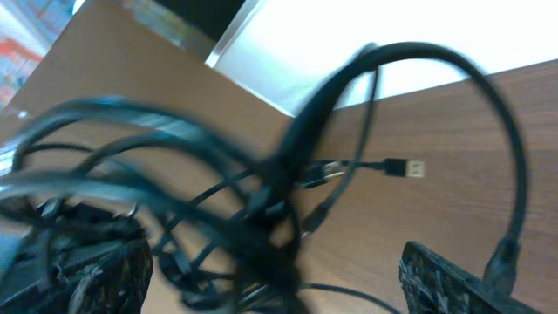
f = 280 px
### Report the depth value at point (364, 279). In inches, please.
About 20in from the camera.

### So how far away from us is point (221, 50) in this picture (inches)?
It's roughly 35in from the lens.

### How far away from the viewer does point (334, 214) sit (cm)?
That's 65cm.

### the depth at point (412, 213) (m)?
0.48m.

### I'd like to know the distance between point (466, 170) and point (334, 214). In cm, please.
Approximately 29cm.

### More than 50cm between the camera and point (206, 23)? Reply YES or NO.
YES

